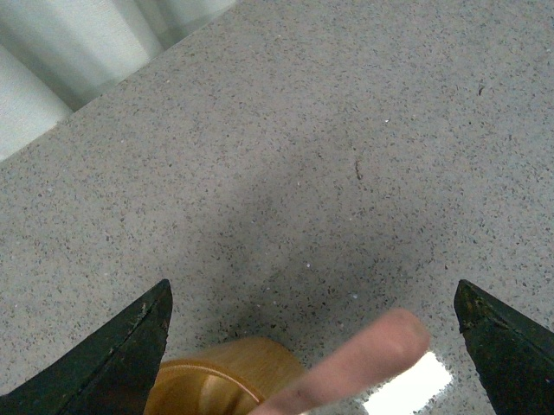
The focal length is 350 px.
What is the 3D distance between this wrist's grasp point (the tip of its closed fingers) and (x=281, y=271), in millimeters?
167

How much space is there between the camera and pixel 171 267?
10.88 inches

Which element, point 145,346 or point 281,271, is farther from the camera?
point 281,271

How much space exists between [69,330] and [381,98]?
1.057 ft

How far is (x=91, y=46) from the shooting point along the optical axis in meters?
0.325

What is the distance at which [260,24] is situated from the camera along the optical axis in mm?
341

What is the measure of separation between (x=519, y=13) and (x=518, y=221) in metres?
0.198

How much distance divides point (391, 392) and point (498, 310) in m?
0.180

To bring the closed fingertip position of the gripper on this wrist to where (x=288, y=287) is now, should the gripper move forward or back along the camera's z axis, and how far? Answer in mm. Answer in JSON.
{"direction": "forward", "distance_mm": 161}

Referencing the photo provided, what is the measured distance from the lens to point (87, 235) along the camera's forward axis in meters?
0.293

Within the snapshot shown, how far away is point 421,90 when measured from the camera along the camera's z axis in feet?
0.974

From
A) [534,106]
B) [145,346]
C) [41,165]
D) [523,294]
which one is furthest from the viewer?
[41,165]

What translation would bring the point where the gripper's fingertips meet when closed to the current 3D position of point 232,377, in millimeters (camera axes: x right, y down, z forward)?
(-25, 39, 27)

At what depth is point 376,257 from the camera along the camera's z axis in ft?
0.855

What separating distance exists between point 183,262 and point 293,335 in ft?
0.340

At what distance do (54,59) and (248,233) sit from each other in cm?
26.0

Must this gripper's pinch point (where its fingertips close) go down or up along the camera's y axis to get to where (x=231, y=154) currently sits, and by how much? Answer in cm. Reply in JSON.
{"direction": "up", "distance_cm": 7.3}

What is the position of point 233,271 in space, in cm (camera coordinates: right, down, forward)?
(-3.5, 4.7, 27.0)

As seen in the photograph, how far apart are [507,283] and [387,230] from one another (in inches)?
3.56

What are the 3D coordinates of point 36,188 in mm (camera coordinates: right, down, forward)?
(-221, -22, 313)

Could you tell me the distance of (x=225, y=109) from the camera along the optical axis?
1.036 feet

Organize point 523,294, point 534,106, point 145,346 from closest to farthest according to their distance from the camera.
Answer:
point 145,346 → point 523,294 → point 534,106

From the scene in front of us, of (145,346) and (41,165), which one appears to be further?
(41,165)

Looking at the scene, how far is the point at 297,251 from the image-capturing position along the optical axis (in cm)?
26.9

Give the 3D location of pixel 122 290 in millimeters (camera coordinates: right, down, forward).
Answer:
(-125, 64, 276)

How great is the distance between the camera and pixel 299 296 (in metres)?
0.259
